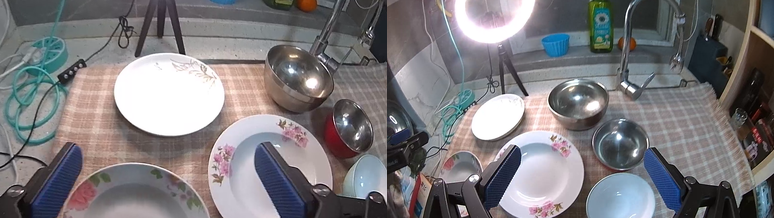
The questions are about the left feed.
How far into the scene is the tripod @ (160, 14), counting from the camera?
=> ~0.490m
How far is the pink-blossom plate @ (248, 188) located from the plain white plate @ (169, 94)?
=> ~0.209m
What's the distance from my viewpoint to the pink-blossom plate @ (248, 188)?
=> ~0.272m
